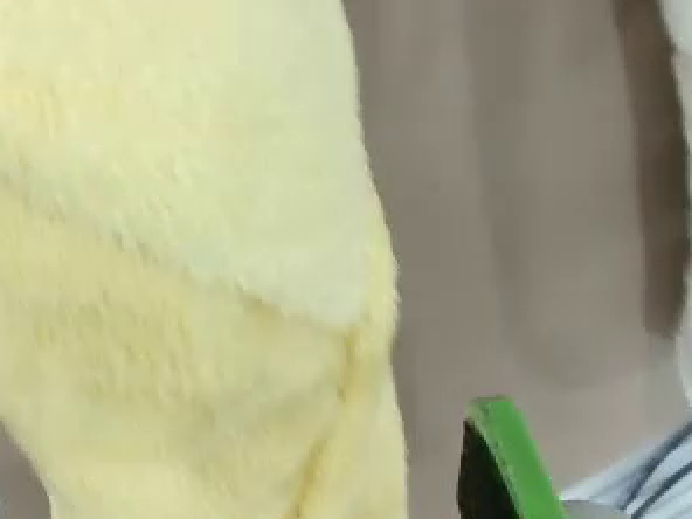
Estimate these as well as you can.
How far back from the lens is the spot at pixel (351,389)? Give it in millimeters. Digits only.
144
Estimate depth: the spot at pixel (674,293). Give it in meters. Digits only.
0.268
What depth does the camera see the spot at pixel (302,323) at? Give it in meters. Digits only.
0.128
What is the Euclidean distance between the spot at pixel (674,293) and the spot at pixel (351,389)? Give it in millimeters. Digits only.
166
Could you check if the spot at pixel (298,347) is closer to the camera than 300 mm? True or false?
True
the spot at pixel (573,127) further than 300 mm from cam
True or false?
False
